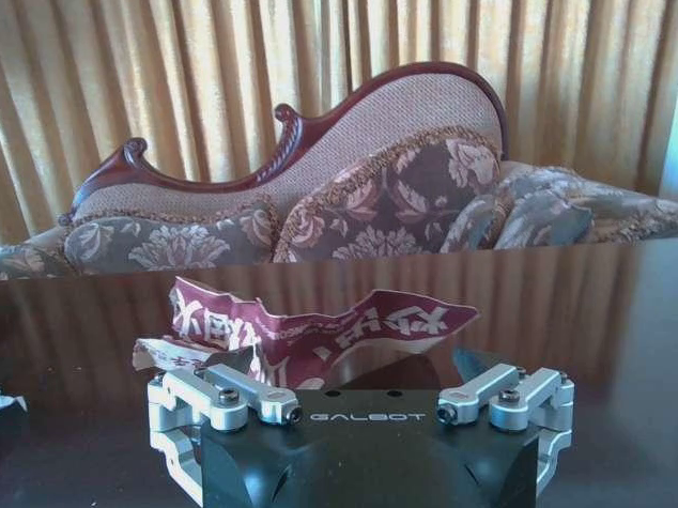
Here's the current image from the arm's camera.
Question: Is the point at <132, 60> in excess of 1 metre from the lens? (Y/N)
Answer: Y

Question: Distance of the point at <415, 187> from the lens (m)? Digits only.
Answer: 1.30

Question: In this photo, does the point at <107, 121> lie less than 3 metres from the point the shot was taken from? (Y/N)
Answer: Y

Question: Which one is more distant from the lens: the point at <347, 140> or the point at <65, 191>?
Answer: point at <65, 191>

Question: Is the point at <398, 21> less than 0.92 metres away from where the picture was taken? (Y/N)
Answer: N

